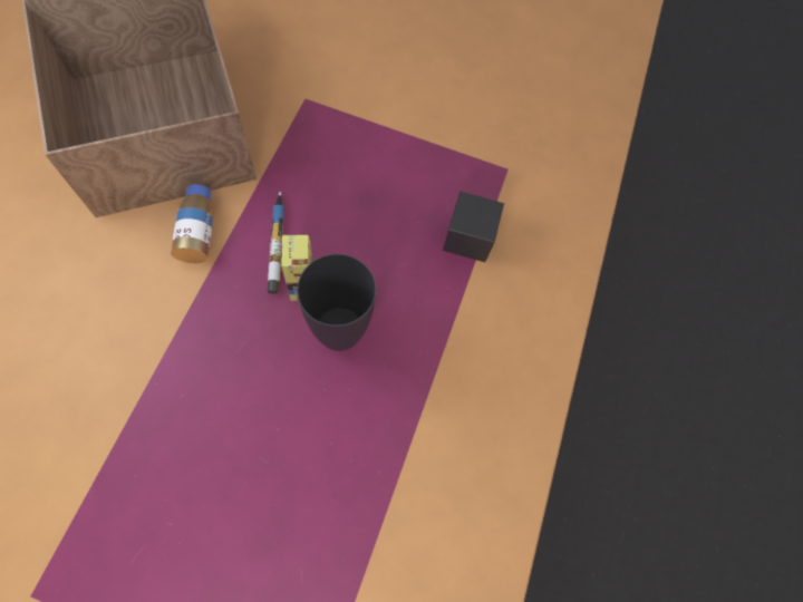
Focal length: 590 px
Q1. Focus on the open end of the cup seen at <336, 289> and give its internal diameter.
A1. 7.9 cm

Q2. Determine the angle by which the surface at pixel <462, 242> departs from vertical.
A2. 0 degrees

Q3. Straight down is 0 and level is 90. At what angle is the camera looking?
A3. 22 degrees

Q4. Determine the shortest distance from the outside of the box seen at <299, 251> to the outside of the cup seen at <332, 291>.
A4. 1.0 cm

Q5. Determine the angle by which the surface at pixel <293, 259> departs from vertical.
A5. 89 degrees

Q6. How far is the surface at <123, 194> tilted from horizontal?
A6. 90 degrees

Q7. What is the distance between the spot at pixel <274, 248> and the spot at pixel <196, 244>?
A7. 9.3 cm

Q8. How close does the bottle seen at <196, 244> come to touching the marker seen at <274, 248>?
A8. 7.3 cm

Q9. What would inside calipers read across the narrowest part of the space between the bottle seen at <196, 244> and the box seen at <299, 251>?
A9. 10.1 cm

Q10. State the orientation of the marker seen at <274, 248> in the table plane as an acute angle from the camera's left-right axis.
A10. 89 degrees

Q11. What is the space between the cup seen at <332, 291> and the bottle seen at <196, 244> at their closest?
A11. 15.1 cm

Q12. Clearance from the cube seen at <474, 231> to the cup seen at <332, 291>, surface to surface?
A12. 13.4 cm

